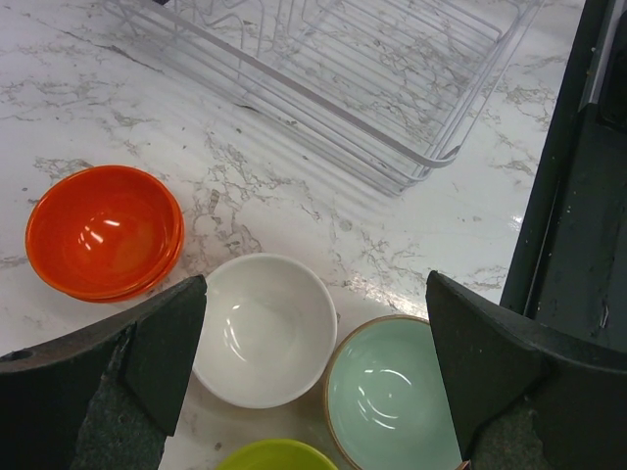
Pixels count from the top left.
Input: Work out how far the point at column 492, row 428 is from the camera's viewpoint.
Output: It's about 0.093 meters away.
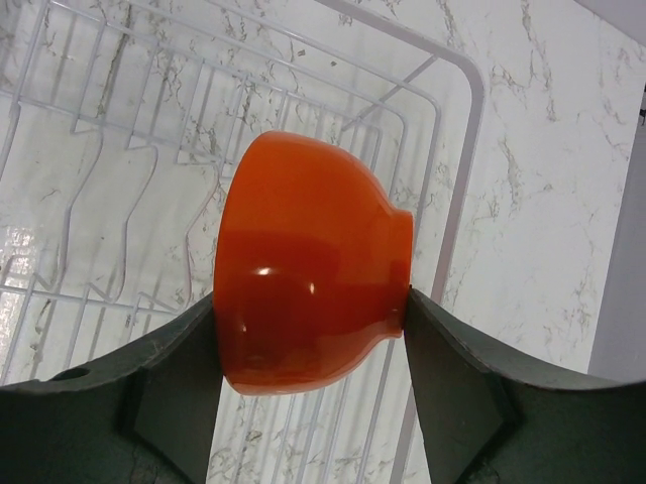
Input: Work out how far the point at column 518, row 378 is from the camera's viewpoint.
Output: It's about 0.067 meters away.
